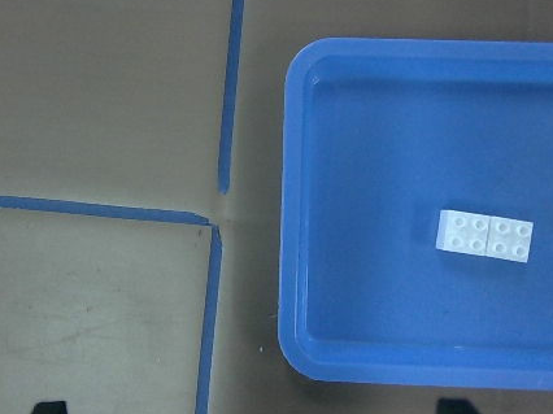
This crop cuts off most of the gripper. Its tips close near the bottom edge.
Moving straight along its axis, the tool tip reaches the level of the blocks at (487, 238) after 31.3 centimetres.
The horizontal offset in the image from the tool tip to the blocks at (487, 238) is 20.3 centimetres right.
